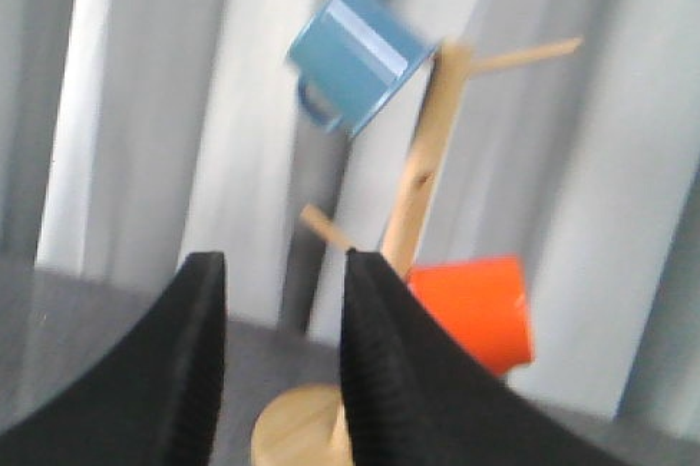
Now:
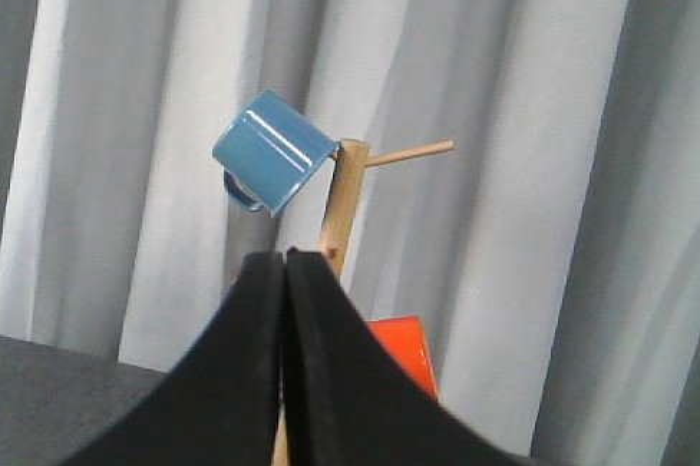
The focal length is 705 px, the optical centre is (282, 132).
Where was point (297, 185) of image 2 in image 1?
[383, 99]
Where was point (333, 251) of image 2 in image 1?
[423, 176]
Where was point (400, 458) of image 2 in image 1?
on the gripper
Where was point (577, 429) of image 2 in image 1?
[677, 384]
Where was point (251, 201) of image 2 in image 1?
[328, 117]
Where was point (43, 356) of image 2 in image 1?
[95, 290]
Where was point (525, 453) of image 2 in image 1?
[617, 408]
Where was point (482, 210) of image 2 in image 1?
[583, 139]
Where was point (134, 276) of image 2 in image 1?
[190, 205]
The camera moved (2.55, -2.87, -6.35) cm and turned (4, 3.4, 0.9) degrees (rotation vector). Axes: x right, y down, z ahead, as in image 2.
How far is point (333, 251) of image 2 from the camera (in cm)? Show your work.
Match in image 1: (423, 176)
Lens distortion: small
Without the rotation = (423, 176) rotated by (-4, -3.4, -0.9) degrees = (382, 223)
Disparity in x = 382 - 333 = 49 px
Pixels from centre = 382 - 282 = 100 px
Depth = (focal length * move right - pixels from centre * move ahead) / disparity = (705 * 2.55 - 100 * (-6.35)) / 49 = (1797.75 - (-635)) / 49 = 2432.75 / 49 = 49.6 cm
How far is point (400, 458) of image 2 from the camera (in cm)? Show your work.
Match in image 1: it moves with the camera, so can't triangulate
Depth by eye: about 6.0 cm
